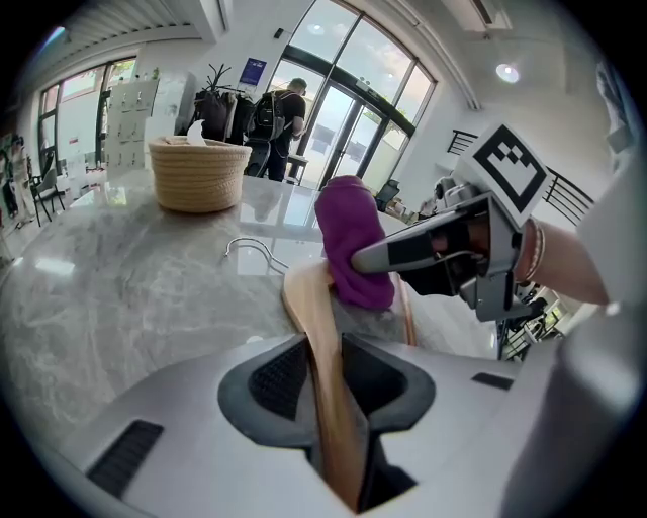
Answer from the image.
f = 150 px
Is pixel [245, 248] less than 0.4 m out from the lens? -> Yes.
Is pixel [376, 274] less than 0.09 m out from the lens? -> No.
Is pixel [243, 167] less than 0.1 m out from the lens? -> No.
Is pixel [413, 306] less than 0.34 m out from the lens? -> Yes.
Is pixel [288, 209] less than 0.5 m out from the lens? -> Yes.
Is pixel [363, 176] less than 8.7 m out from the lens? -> Yes.
